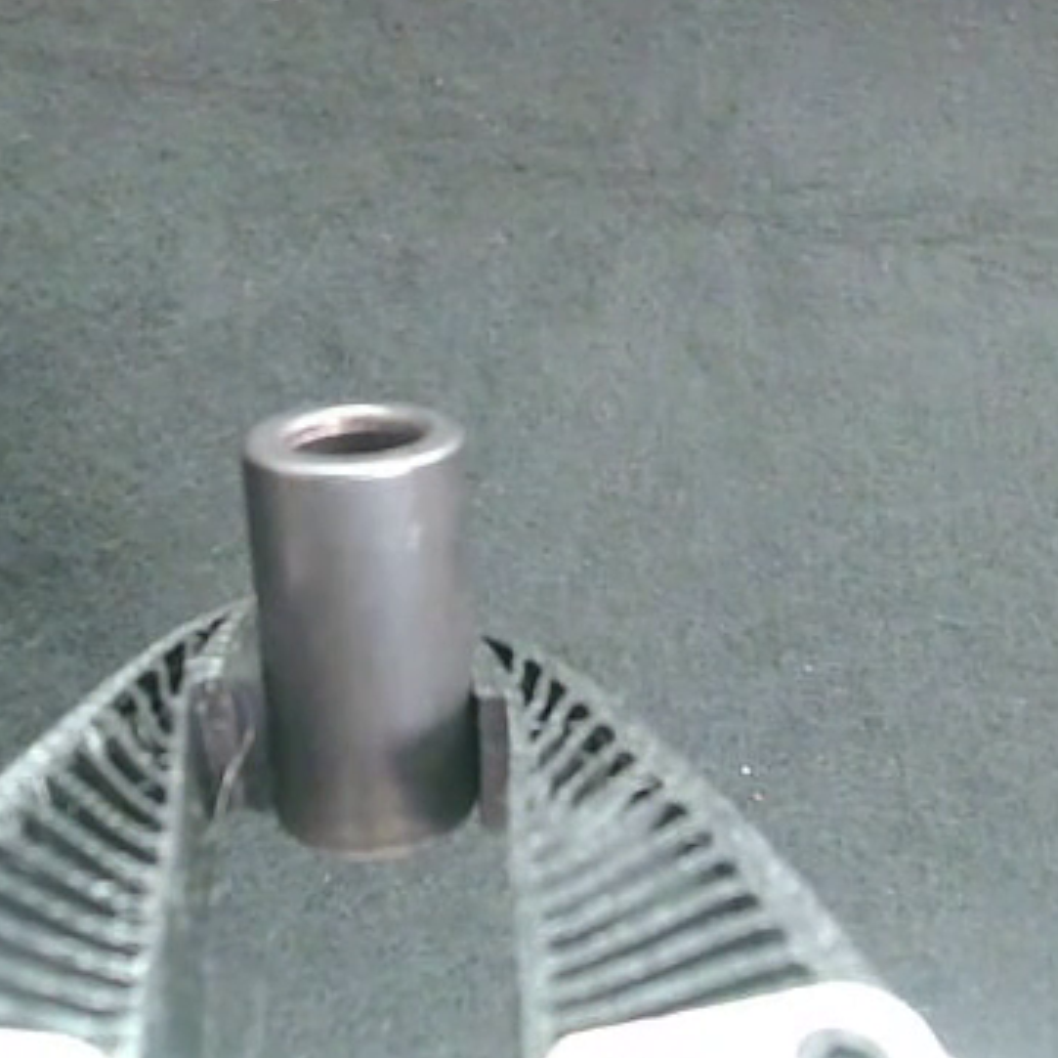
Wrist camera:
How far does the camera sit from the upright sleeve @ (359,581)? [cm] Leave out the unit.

10.9

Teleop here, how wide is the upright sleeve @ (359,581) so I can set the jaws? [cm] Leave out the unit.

1.8

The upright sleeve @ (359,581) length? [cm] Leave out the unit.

3.9

